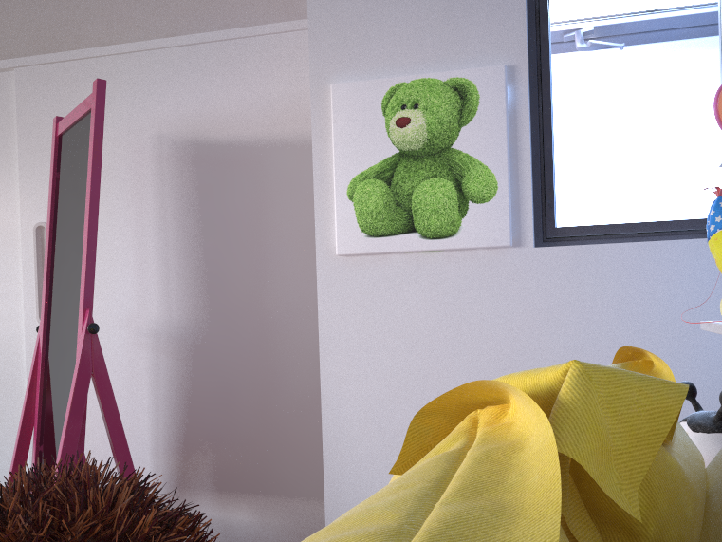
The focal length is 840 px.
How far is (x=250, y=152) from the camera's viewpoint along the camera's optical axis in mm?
2671

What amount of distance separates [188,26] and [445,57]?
3.15 ft

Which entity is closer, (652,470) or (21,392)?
(652,470)

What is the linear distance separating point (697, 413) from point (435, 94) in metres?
1.07

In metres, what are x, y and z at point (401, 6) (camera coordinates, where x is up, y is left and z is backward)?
(0.67, -0.10, -2.17)

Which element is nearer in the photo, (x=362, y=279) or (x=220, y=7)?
(x=362, y=279)

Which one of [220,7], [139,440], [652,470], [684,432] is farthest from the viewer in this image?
[139,440]

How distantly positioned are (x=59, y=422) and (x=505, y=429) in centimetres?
210

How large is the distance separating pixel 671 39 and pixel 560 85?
0.90 ft

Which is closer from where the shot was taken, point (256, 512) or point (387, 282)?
point (387, 282)

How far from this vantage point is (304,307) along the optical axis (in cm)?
260

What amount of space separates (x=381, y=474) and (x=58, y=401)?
0.93 meters

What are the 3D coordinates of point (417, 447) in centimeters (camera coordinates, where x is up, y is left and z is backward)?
(-11, -4, -51)

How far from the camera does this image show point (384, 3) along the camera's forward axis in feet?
7.16

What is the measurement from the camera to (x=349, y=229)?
7.10 ft

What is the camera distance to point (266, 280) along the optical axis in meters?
2.64

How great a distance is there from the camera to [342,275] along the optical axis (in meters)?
2.19

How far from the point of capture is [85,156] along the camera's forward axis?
2.29 meters

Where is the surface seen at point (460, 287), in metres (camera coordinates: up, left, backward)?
(-0.04, -0.25, -2.10)

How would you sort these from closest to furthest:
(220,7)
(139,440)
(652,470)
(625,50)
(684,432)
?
1. (652,470)
2. (684,432)
3. (625,50)
4. (220,7)
5. (139,440)

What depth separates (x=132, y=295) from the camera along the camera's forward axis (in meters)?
2.77

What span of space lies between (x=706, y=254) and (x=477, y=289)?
1.76 ft

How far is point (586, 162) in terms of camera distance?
6.83 feet
